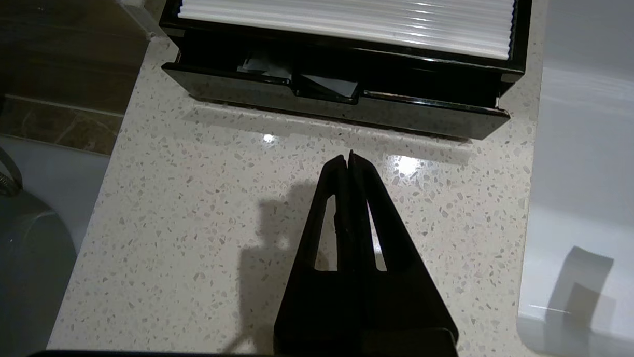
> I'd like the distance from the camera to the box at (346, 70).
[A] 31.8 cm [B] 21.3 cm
B
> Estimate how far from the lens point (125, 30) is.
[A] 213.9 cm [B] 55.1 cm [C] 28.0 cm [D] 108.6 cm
C
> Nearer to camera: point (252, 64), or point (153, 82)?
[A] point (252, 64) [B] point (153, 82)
A
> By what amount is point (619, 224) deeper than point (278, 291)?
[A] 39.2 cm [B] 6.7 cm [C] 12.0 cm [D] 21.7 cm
C
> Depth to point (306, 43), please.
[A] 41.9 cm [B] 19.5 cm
B
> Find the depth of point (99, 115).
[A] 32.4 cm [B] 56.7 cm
B
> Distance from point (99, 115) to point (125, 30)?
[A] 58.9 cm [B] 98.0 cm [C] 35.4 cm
C
